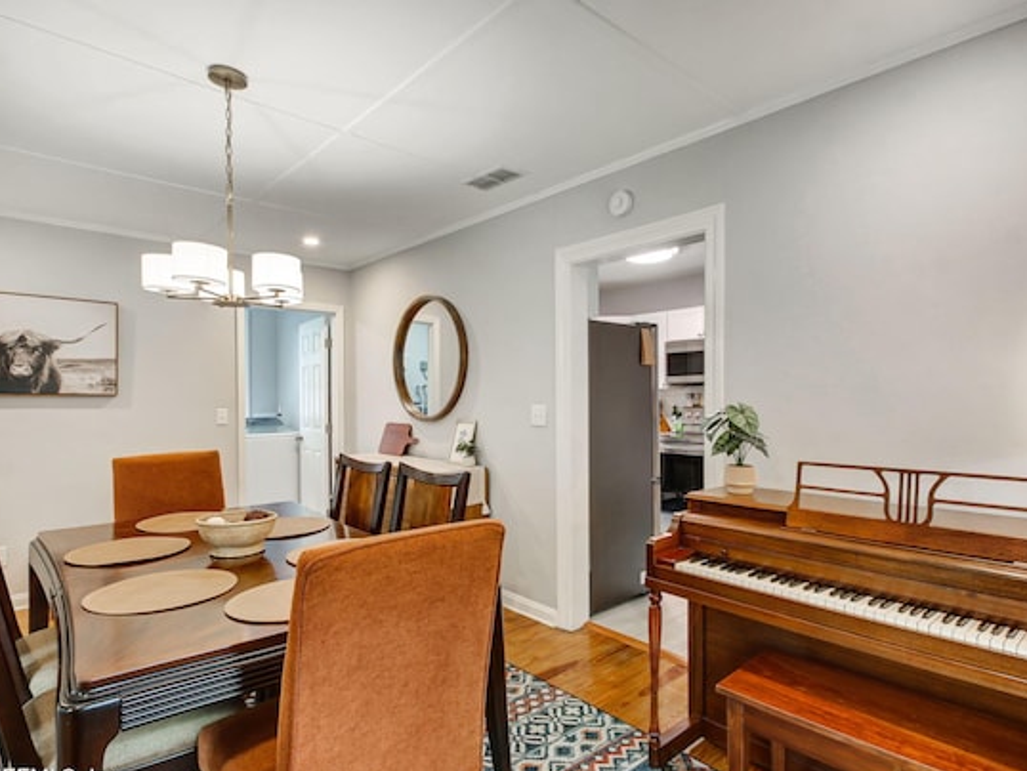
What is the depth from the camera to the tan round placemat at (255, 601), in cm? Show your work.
Opposite edges: (224, 604), (292, 604)
Physical size across the view ≈ 17.9 cm
Apparent size = 292 - 224 = 68 px
Focal length ≈ 570 px
Distance from the camera = focal length × physical size / apparent size = 570 × 17.9 / 68 = 150.0 cm
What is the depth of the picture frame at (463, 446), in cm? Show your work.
Opposite edges: (464, 422), (462, 464)
Physical size across the view ≈ 27.5 cm
Apparent size = √((464 - 462)² + (464 - 422)²) = 42 px
Distance from the camera = focal length × physical size / apparent size = 570 × 27.5 / 42 = 373.2 cm
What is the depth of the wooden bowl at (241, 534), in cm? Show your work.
Opposite edges: (197, 525), (277, 518)
Physical size across the view ≈ 27.4 cm
Apparent size = √((277 - 197)² + (525 - 518)²) = 80 px
Distance from the camera = focal length × physical size / apparent size = 570 × 27.4 / 80 = 195.2 cm
